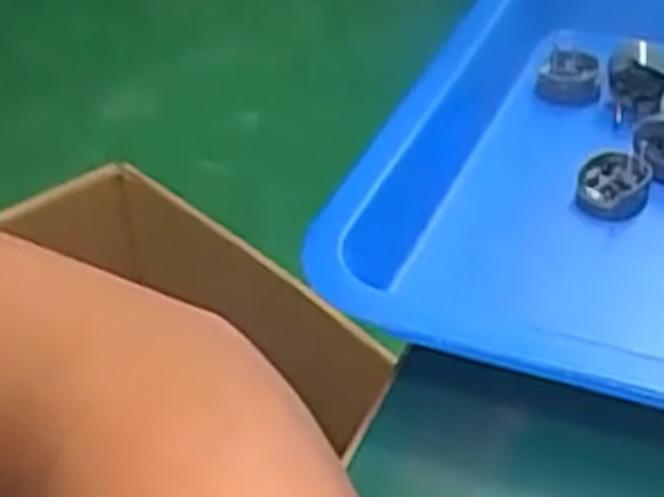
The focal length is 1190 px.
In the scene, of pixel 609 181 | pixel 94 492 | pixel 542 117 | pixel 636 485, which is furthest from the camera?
pixel 542 117

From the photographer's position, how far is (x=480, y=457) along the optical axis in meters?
0.360

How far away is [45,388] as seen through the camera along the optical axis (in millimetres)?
293

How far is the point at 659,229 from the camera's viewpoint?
1.431 ft

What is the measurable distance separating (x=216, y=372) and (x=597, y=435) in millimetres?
126

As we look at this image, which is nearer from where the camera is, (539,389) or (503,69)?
(539,389)

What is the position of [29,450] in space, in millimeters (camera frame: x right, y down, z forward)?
(-72, 48, 291)

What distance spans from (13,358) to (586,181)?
23.5 cm

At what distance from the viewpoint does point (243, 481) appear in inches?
10.96

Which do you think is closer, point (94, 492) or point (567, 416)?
point (94, 492)

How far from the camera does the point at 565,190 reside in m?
0.448

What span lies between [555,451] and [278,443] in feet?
0.351

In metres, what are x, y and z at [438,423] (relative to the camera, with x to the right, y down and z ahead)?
(0.033, 0.055, 0.369)

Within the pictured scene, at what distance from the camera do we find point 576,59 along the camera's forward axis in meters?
0.501

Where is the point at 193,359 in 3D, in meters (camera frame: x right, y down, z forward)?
(-0.036, 0.029, 0.312)

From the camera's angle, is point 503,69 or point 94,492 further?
point 503,69

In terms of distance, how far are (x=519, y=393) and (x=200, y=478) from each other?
13.5 centimetres

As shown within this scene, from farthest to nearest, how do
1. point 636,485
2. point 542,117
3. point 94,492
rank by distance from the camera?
1. point 542,117
2. point 636,485
3. point 94,492

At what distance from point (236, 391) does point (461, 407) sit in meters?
0.098

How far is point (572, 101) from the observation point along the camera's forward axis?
1.639ft

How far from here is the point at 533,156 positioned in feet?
1.574

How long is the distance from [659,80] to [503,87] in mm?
72

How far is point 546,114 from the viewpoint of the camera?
1.633 feet
